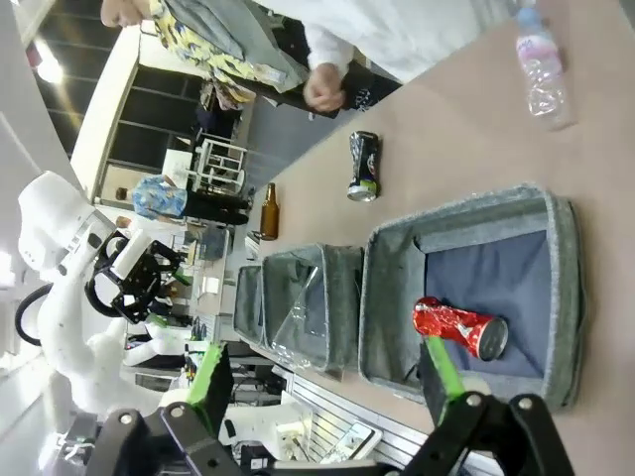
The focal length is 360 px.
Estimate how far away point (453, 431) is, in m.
0.08
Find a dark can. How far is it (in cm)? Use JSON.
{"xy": [364, 164], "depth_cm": 64.7}
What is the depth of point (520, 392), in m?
0.32
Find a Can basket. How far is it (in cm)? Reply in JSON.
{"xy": [566, 297], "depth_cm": 25.9}
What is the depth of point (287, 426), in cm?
97.7
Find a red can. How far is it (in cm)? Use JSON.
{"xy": [459, 327], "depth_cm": 38.5}
